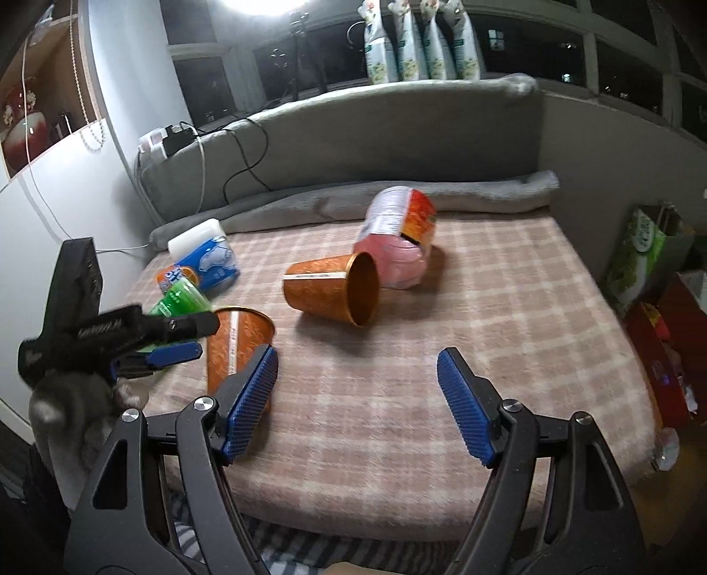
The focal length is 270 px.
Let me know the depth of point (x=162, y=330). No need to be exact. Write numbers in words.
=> Fourteen centimetres
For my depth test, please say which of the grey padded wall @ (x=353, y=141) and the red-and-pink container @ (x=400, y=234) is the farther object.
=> The grey padded wall
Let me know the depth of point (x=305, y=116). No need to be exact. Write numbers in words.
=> Thirty-seven centimetres
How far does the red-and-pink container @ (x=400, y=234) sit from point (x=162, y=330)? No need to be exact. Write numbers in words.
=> Twenty-one centimetres
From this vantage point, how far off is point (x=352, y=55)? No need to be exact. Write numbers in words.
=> Eighty-six centimetres
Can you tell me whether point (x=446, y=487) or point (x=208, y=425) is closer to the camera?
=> Point (x=208, y=425)
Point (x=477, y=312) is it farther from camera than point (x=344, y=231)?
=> No
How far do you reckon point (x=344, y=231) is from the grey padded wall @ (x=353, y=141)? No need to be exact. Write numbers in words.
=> Fifteen centimetres
